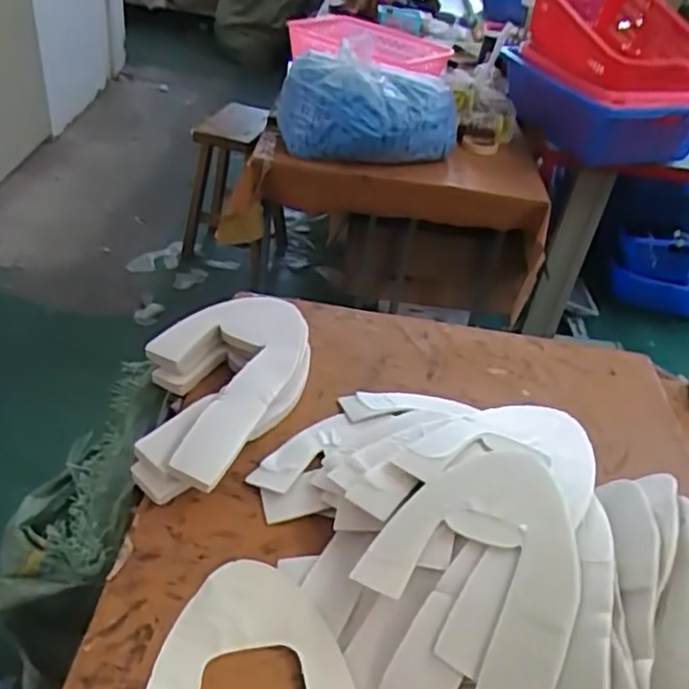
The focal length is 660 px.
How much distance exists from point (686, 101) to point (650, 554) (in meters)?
1.054

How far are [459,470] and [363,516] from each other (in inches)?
4.36

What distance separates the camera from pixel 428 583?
0.609 metres

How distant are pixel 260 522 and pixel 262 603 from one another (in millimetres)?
98

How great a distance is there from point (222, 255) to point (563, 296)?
1.057 m

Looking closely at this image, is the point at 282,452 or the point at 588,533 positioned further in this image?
the point at 282,452

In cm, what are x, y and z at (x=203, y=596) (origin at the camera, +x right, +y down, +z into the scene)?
(-13.7, 24.6, 64.1)

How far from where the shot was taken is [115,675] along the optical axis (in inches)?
22.82

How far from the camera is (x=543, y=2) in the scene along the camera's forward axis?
1260 millimetres

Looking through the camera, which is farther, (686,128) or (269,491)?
(686,128)

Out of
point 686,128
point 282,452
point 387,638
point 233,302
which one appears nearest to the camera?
point 387,638

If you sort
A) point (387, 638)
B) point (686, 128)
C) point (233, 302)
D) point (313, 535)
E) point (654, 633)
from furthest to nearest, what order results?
1. point (686, 128)
2. point (233, 302)
3. point (313, 535)
4. point (387, 638)
5. point (654, 633)

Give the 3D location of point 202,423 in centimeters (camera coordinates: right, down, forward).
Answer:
(-16.0, 8.8, 74.2)

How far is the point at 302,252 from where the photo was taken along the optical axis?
2.272m

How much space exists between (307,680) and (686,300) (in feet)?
6.438

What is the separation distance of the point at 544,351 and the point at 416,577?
51.2cm

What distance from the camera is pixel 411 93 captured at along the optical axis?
126.7cm

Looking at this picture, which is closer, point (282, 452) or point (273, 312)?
point (282, 452)

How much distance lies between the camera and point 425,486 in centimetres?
67.3

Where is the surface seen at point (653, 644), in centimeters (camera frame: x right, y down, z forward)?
(23.8, 23.2, 50.9)

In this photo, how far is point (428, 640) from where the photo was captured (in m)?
0.574

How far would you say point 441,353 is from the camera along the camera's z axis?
1.008 metres

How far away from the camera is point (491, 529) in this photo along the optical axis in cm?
61.6
